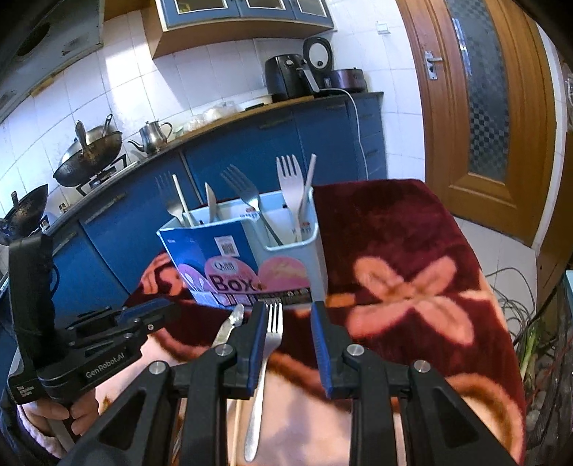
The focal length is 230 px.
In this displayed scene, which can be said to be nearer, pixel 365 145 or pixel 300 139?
pixel 300 139

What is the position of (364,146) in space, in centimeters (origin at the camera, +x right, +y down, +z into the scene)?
(45.4, -51.6, 119.3)

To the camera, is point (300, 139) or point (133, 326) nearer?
point (133, 326)

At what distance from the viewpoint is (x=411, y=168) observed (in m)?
1.296

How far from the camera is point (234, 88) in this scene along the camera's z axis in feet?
3.587

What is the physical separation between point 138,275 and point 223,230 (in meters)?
0.593

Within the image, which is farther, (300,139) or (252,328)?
(300,139)

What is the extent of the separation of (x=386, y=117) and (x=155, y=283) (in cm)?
151.1

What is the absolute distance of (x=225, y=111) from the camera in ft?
3.031

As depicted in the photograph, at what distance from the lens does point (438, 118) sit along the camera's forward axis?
94.3cm

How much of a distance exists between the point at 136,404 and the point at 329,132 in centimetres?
111.0

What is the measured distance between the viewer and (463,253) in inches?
9.25

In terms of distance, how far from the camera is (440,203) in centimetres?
33.2

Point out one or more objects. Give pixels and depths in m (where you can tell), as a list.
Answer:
- metal fork (267, 356)
- wooden door (488, 107)
- chopstick (236, 429): 0.138 m
- rack (553, 363)

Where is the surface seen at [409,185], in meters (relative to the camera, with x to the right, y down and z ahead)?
(0.258, -0.105, 0.414)

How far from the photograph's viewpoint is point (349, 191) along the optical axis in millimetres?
452

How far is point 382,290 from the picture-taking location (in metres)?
0.253

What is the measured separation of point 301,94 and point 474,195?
116.1cm
